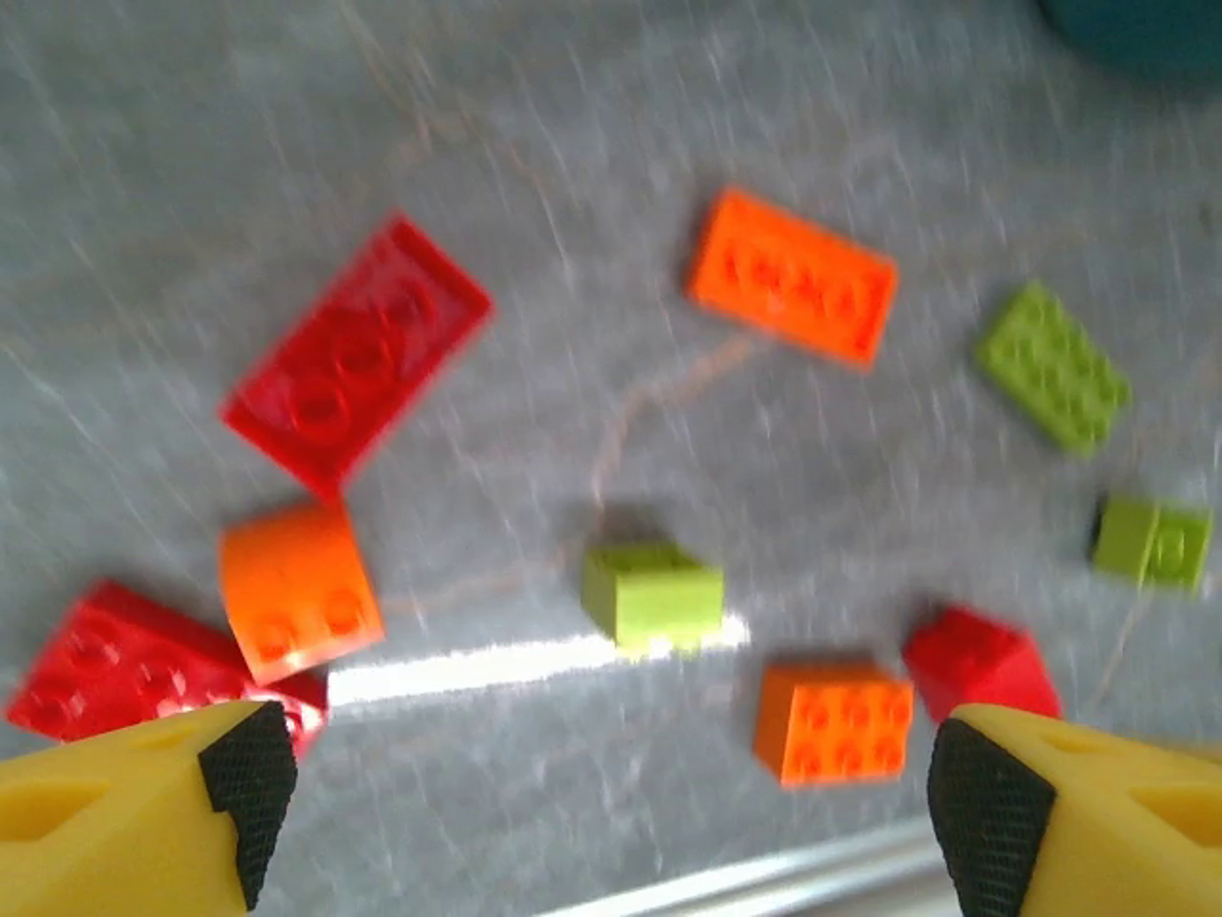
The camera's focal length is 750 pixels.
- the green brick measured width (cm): 4.2
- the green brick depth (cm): 20.2
